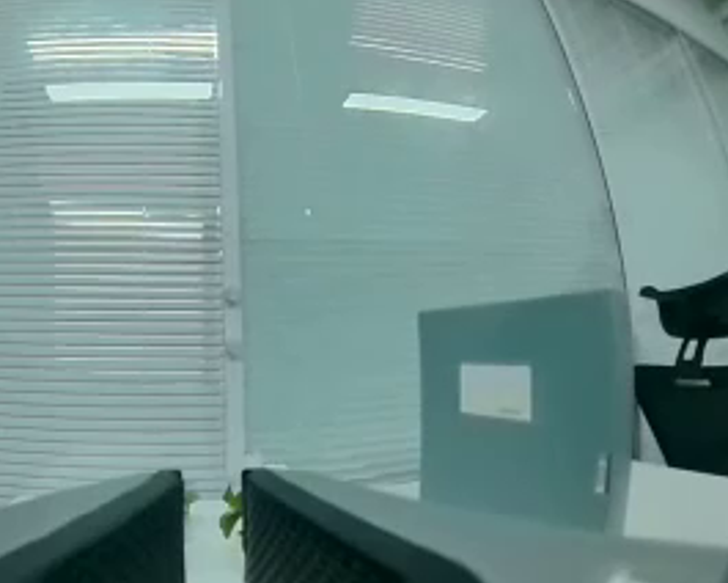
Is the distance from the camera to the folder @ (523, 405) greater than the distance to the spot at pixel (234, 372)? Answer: no
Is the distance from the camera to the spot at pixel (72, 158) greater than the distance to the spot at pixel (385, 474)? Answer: no
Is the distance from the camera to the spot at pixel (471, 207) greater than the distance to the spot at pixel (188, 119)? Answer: yes
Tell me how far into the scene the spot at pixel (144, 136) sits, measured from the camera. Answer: 70.4 cm
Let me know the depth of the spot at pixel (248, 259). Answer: 75.7 cm
